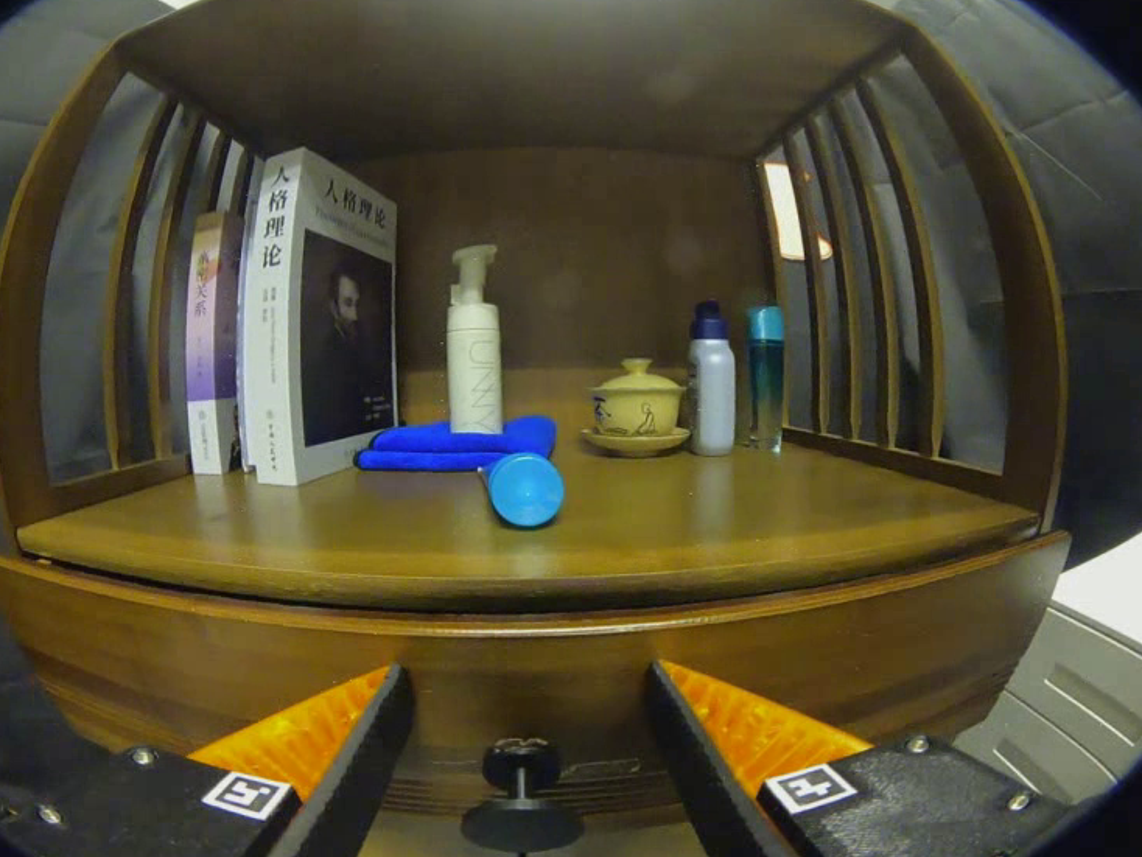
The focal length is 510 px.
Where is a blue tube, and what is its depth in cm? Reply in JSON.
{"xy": [523, 487], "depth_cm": 22.1}
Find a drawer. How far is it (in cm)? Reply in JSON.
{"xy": [507, 654], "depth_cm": 13.9}
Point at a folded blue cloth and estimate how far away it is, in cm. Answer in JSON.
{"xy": [445, 445], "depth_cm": 36.1}
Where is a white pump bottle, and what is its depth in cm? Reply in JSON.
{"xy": [475, 341], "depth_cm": 38.7}
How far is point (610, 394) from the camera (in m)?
0.381
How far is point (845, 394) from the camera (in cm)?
35.2
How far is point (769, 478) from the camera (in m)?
0.295
